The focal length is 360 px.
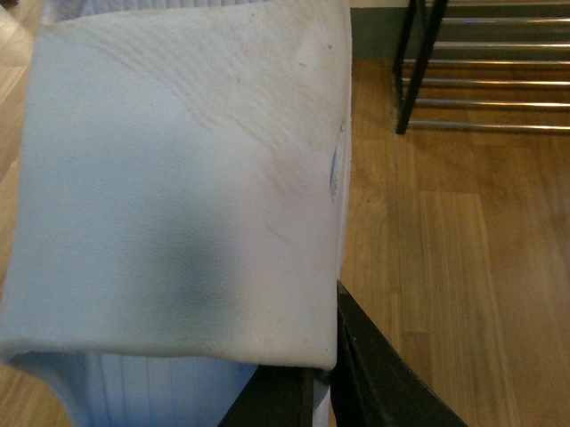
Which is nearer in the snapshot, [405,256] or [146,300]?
[146,300]

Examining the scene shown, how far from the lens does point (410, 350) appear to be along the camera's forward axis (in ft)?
1.53

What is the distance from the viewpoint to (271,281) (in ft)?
0.22

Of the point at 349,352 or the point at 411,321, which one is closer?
the point at 349,352

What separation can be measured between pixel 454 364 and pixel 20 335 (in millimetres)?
499

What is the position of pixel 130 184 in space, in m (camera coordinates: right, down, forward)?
(-0.029, -0.006, 0.066)

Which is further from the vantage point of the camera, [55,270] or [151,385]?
[151,385]

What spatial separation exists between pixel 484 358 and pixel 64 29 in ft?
1.75

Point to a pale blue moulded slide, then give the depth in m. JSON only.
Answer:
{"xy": [177, 177], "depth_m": 0.066}

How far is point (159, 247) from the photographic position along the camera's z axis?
6.4 centimetres

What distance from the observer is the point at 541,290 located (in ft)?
1.61

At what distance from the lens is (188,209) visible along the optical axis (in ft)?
0.21

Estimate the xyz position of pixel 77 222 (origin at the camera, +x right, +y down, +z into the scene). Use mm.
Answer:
(-39, 1, 66)

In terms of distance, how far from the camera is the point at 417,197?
57.6 cm

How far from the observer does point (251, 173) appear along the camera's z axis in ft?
0.22

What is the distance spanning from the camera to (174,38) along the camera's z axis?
6.9cm

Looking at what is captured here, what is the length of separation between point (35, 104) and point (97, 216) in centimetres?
2.8

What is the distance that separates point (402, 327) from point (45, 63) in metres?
0.49
